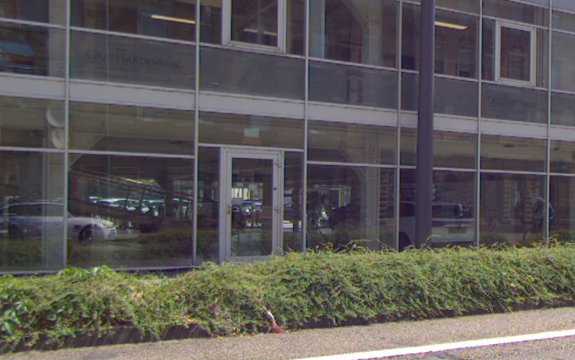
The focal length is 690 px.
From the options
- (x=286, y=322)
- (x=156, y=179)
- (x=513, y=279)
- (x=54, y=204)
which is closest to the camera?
(x=286, y=322)

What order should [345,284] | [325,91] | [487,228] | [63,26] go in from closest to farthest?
1. [345,284]
2. [63,26]
3. [325,91]
4. [487,228]

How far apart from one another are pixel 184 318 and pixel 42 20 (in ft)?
23.9

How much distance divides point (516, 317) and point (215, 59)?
7.34 m

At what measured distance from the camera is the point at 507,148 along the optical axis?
56.5 ft

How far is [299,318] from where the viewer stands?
8.26 meters

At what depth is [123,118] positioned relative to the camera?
13.6 meters

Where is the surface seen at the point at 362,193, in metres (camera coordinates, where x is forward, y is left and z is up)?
(15.48, -1.72, -0.31)

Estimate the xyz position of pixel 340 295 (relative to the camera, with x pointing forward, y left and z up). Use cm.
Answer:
(865, -68, -140)

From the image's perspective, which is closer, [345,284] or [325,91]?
[345,284]

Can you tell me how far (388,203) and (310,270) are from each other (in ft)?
20.5

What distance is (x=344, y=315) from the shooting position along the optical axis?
8534 mm

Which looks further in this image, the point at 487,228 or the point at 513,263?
the point at 487,228

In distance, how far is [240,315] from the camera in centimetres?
805

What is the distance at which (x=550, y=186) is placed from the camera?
19.0 m

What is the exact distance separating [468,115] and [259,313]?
8983 mm

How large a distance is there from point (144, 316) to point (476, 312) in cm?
426

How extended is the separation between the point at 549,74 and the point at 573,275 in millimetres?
7885

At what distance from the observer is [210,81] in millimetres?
13085

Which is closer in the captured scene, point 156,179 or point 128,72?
point 128,72

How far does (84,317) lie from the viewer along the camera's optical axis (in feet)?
25.2

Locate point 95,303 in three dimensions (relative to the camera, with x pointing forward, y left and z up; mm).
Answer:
(7715, 2021, -1275)

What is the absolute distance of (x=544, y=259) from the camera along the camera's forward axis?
10.3 meters
